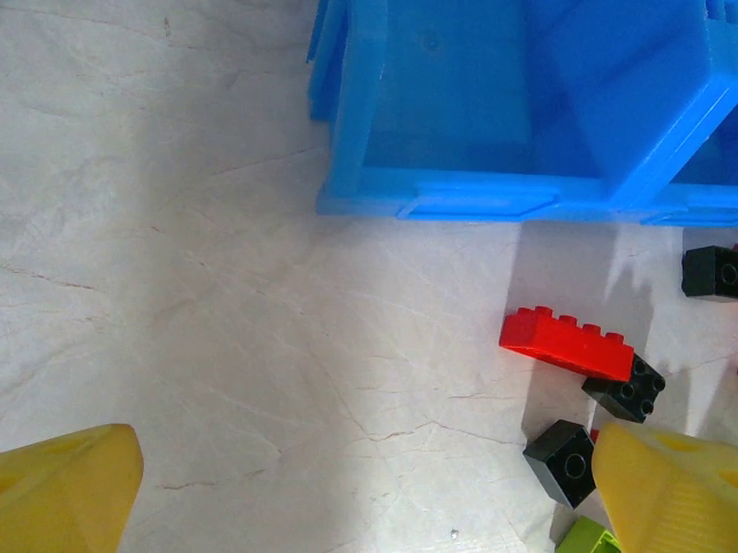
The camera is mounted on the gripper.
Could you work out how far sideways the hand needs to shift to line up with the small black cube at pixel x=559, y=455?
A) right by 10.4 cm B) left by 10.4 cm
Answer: A
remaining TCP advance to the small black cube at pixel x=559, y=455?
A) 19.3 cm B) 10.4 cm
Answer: B
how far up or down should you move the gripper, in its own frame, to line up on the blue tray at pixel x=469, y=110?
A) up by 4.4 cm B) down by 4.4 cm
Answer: A
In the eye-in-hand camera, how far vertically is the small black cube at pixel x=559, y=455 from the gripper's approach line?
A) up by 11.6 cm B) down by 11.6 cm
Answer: B
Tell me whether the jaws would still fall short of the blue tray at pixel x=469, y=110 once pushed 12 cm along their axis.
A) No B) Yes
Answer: B
